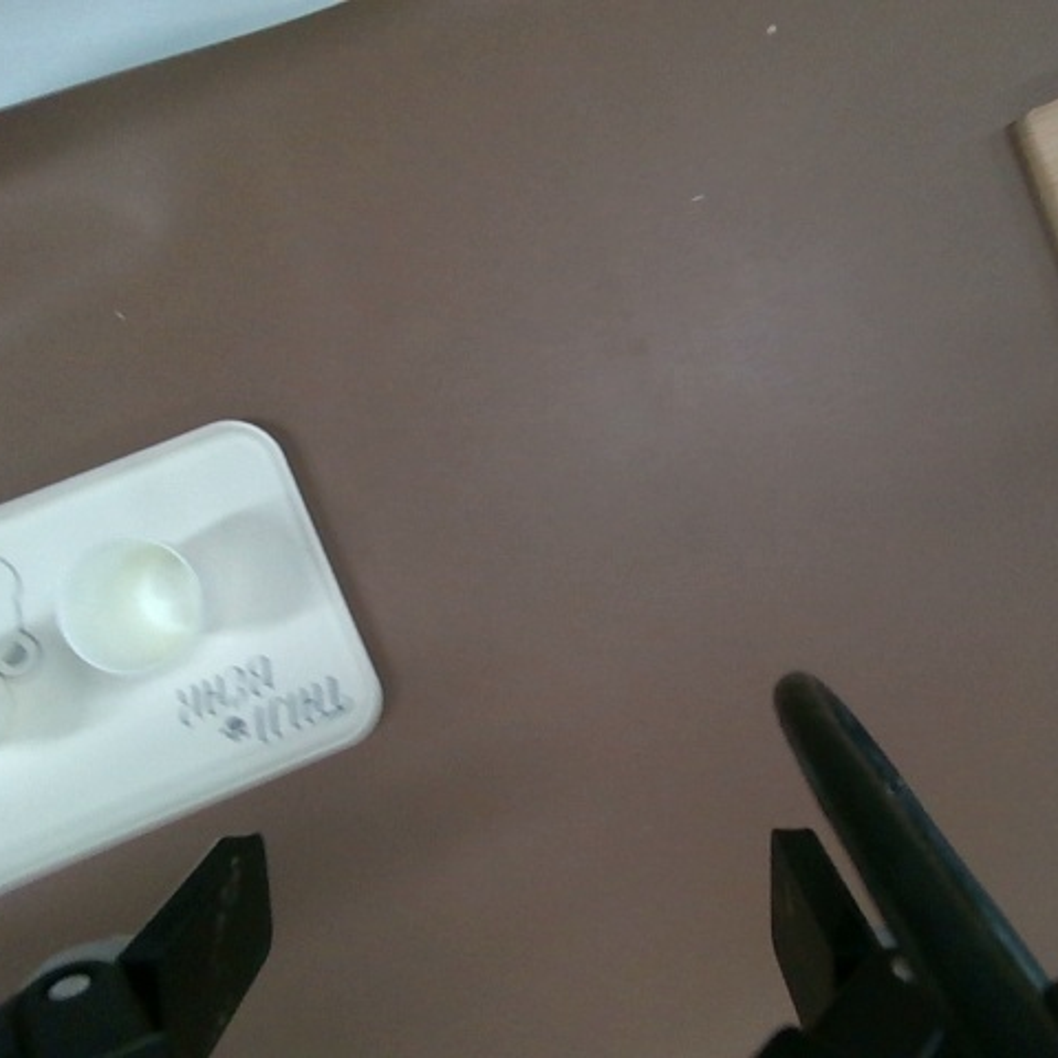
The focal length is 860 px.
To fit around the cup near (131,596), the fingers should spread 0.087 m.
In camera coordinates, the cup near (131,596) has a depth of 0.545 m.
